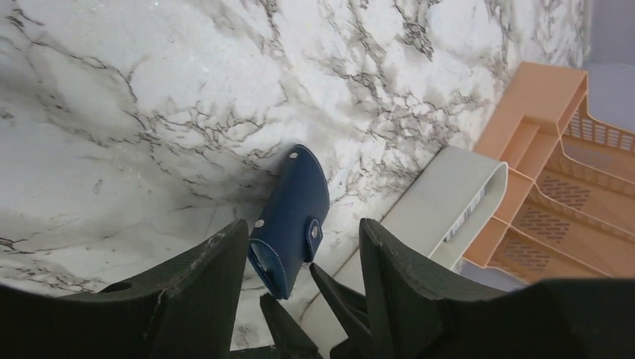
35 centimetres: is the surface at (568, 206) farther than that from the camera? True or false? True
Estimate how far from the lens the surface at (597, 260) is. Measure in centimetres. That's 64.2 centimetres.
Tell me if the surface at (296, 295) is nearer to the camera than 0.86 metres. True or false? True
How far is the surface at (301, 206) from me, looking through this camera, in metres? Roughly 0.248 metres from the viewpoint.
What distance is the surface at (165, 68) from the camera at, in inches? 7.5 inches or so.
